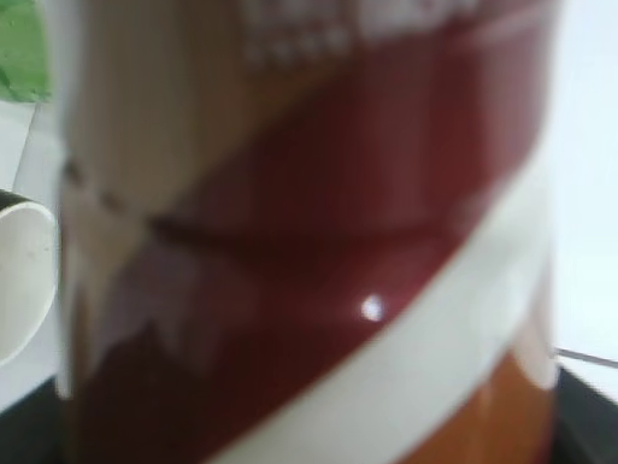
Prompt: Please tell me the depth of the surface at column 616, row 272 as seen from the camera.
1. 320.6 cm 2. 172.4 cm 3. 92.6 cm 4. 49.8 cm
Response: 4. 49.8 cm

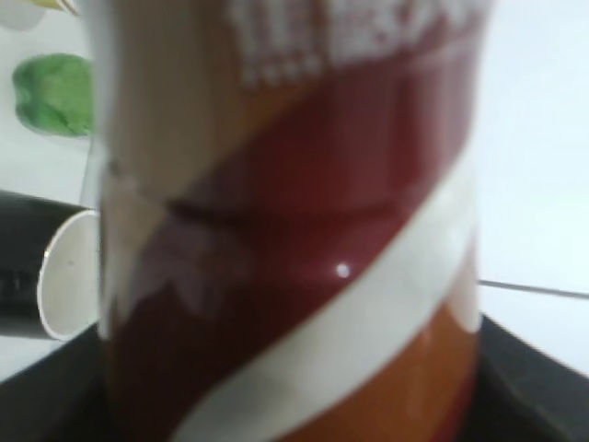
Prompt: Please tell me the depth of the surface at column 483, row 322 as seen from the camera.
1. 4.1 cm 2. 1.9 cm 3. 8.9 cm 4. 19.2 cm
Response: 3. 8.9 cm

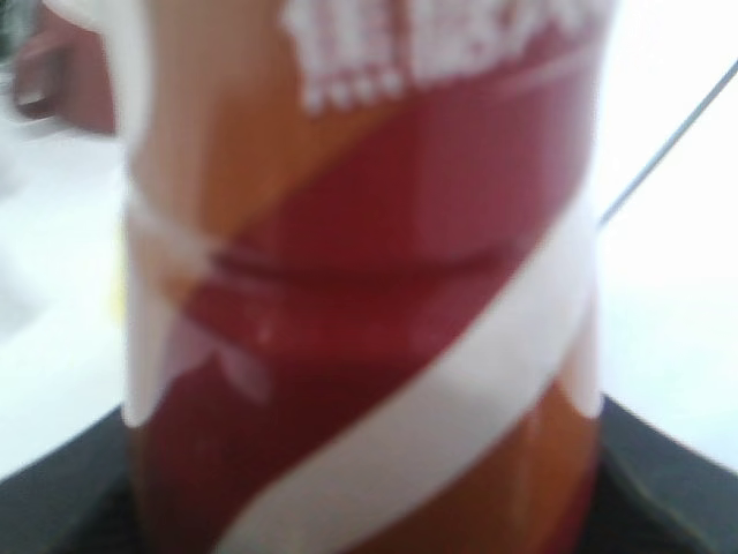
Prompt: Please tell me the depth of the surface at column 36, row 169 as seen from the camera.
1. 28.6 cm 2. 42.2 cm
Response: 2. 42.2 cm

